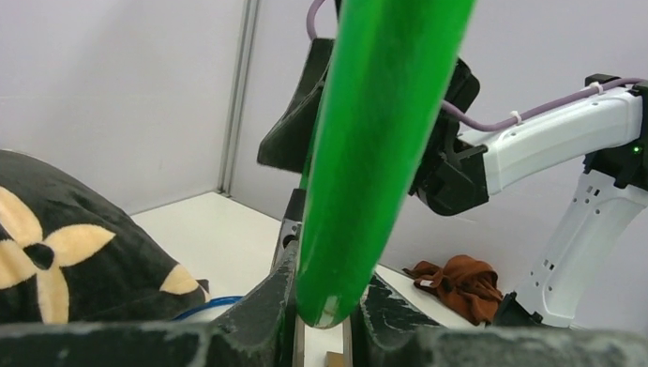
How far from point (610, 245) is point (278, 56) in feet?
2.546

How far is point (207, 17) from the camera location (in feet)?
2.901

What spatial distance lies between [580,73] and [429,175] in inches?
21.02

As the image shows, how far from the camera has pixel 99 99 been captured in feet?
2.394

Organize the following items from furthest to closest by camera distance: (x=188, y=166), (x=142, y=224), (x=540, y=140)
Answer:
(x=188, y=166) > (x=142, y=224) > (x=540, y=140)

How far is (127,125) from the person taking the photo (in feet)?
2.621

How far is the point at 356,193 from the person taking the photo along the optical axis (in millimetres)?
66

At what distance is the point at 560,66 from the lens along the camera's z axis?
0.722 meters

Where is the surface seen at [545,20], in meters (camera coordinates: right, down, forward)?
(0.394, -0.290, 0.719)

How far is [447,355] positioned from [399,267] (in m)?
0.937

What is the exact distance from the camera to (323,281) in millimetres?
80

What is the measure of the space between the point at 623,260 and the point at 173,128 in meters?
0.944

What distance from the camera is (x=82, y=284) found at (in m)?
0.441

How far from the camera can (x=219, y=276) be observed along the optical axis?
2.292 feet

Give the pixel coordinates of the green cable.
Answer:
(368, 159)

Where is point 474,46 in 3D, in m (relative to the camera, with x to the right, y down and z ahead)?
(0.287, -0.262, 0.778)

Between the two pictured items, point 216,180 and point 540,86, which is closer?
point 540,86

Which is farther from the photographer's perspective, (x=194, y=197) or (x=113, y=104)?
(x=194, y=197)
